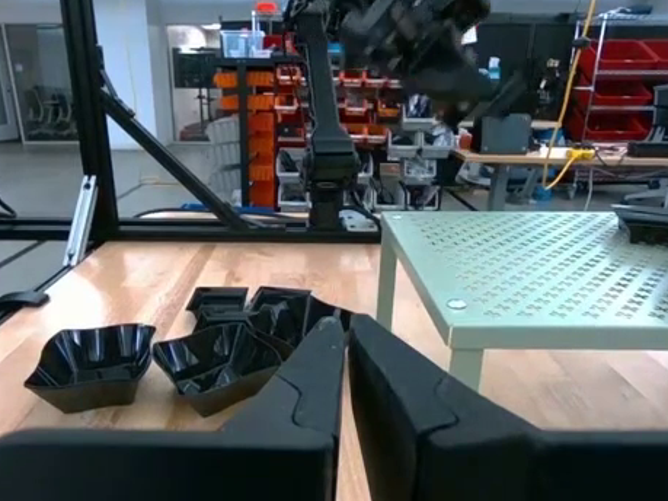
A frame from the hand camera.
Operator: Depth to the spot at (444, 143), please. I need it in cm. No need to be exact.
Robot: The spot at (444, 143) sits about 244 centimeters away.
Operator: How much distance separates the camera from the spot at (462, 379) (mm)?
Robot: Roughly 239 millimeters from the viewpoint.
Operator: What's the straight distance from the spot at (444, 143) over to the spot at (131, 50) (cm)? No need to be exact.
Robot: Roughly 259 centimeters.
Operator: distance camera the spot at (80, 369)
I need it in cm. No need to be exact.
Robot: About 38 centimeters.
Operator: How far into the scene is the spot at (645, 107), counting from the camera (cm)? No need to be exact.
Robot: 300 centimeters or so.
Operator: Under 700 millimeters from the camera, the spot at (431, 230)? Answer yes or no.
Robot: yes
